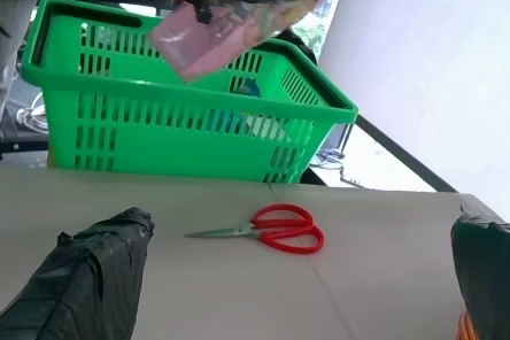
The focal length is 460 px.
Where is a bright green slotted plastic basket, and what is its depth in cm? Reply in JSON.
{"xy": [177, 111], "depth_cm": 52.4}
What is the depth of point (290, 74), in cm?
78.1
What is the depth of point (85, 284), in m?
0.068
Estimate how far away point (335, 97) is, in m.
0.630
